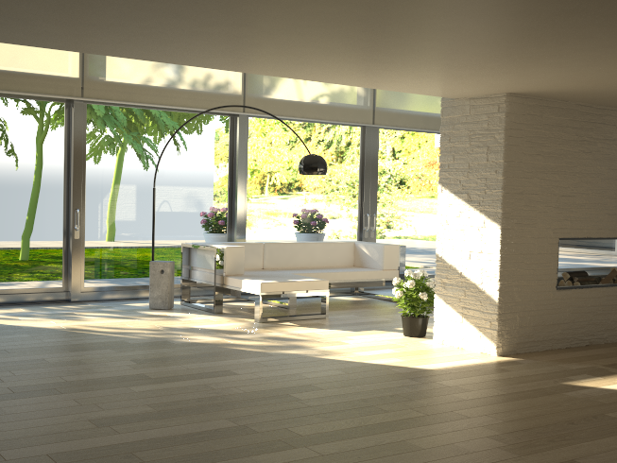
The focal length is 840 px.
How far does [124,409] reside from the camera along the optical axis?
14.5 ft

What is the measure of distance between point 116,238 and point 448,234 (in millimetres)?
3868

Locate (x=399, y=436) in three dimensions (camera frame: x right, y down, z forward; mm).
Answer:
(439, 990, 4049)

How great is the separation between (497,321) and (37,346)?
341 centimetres

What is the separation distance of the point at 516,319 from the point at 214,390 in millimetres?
2577

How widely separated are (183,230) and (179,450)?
576 centimetres

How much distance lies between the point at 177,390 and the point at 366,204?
607cm

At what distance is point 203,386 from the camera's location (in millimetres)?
4981

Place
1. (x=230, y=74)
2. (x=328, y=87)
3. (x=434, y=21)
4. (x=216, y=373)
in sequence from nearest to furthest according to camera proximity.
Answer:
(x=434, y=21) < (x=216, y=373) < (x=230, y=74) < (x=328, y=87)

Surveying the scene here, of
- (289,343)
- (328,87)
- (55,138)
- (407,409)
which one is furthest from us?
(328,87)

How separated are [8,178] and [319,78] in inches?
160

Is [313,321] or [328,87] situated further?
[328,87]

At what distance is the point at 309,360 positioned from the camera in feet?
19.3

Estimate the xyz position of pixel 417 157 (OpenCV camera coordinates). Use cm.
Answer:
(144, -98, 1111)

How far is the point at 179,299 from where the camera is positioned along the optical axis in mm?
9181

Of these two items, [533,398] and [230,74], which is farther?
[230,74]

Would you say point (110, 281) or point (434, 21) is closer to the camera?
point (434, 21)

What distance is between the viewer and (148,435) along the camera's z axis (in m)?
3.95

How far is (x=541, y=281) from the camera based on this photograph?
648 centimetres

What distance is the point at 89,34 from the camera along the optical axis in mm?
4338

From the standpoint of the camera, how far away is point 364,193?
34.7 ft

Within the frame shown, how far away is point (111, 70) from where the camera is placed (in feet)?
28.3

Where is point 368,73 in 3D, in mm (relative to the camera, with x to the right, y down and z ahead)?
(389, -1018, 5399)
